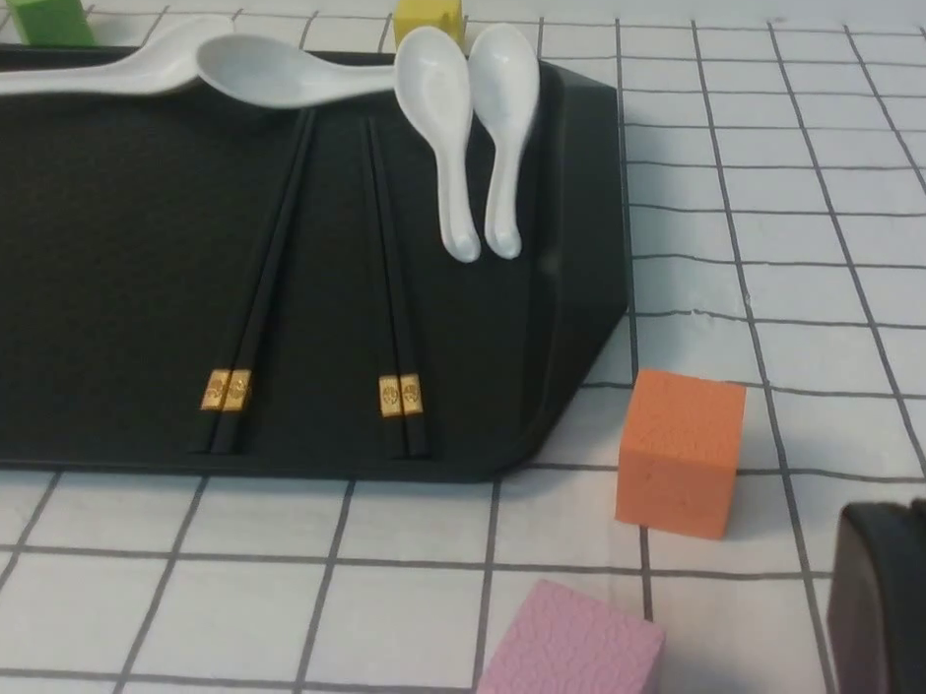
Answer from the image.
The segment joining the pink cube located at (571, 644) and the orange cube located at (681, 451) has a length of 6.4 centimetres.
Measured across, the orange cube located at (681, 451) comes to 3.2 centimetres.
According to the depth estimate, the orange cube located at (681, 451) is 24.6 centimetres from the camera.
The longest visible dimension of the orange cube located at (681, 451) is 4.6 centimetres.
